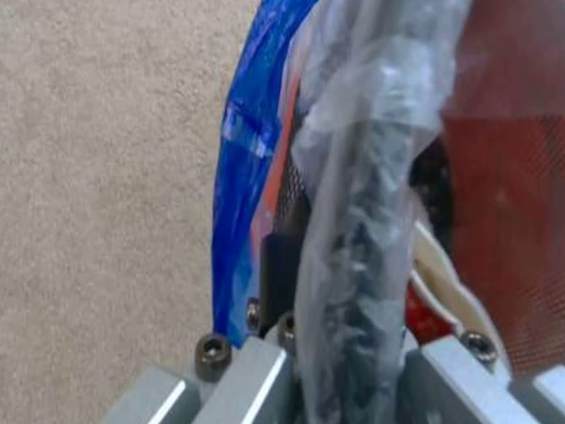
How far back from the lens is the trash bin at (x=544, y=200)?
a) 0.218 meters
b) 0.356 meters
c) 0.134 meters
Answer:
a) 0.218 meters
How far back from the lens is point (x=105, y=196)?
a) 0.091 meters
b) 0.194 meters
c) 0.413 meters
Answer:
c) 0.413 meters
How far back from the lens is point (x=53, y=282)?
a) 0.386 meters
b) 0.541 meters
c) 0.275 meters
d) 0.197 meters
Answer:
a) 0.386 meters
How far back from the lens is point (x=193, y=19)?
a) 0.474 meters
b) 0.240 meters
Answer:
a) 0.474 meters
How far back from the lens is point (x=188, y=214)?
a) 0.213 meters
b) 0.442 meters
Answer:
b) 0.442 meters
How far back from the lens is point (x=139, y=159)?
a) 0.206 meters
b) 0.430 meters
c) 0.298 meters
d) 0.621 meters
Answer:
b) 0.430 meters
